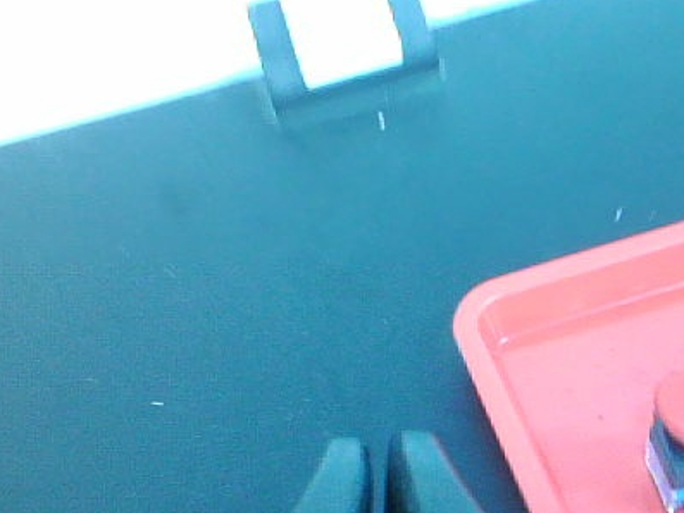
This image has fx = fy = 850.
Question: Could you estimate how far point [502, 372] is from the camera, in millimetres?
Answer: I'd say 488 millimetres.

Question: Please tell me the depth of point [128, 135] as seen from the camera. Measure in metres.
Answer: The depth is 0.756 metres.

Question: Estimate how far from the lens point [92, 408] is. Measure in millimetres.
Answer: 539 millimetres, roughly.

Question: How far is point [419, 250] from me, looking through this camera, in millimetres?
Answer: 585 millimetres from the camera.

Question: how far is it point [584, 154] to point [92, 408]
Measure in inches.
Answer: Around 15.2 inches.

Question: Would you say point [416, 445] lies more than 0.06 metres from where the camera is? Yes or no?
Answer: Yes

